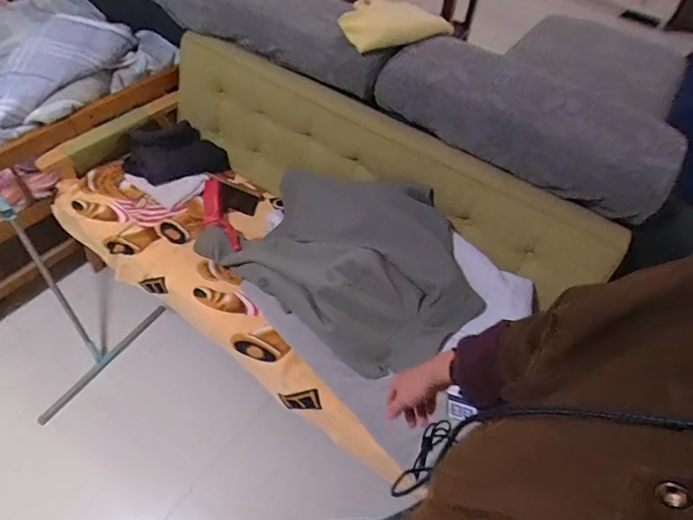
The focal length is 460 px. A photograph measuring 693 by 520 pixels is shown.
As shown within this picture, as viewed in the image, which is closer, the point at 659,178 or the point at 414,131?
the point at 659,178

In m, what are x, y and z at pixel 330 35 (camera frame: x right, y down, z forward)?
(-0.044, -0.606, 1.240)

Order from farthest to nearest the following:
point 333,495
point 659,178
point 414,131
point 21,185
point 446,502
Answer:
point 333,495 > point 21,185 > point 414,131 > point 659,178 > point 446,502

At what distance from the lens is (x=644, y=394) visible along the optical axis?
0.22 meters

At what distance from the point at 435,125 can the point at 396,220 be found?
28.3cm

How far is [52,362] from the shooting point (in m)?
1.51

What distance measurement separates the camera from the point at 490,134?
116.5 centimetres

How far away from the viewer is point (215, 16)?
140.5 centimetres

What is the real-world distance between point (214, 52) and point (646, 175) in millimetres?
1278

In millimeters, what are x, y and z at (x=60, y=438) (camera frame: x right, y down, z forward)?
(-876, 548, 1406)

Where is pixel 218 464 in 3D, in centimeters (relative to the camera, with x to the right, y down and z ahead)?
(-43.5, 69.7, 156.6)

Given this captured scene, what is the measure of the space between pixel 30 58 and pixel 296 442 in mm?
1486

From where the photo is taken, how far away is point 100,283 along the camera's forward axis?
1534mm

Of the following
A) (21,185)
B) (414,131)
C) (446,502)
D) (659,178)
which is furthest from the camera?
(21,185)

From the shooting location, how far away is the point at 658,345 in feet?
0.73

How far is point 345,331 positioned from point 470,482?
2.651ft

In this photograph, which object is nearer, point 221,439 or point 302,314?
point 302,314

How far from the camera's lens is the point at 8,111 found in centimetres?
129.2

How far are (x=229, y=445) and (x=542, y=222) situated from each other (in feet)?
4.08

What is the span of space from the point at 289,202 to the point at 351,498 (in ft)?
3.33

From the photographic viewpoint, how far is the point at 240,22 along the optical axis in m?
1.37

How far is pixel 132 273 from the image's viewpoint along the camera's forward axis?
132.1cm

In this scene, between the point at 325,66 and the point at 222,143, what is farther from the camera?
the point at 222,143
